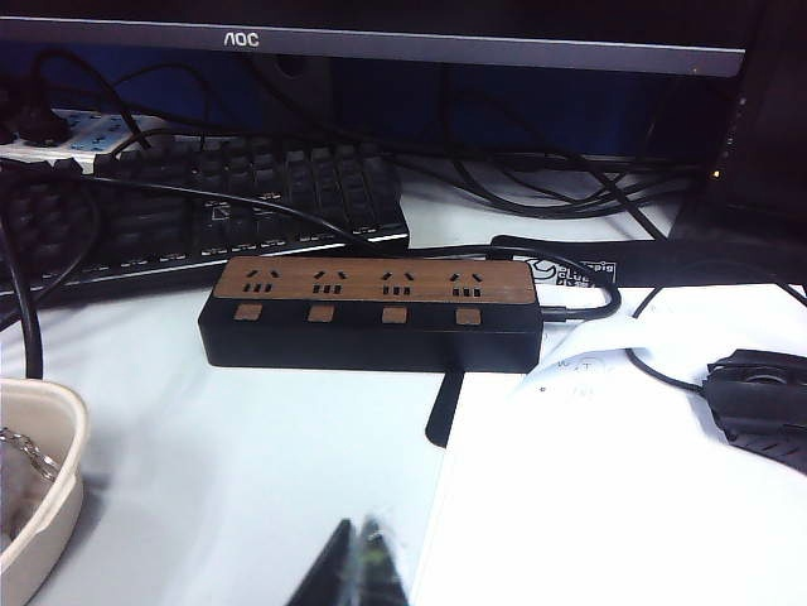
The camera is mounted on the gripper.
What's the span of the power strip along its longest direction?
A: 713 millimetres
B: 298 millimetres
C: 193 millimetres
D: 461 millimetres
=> C
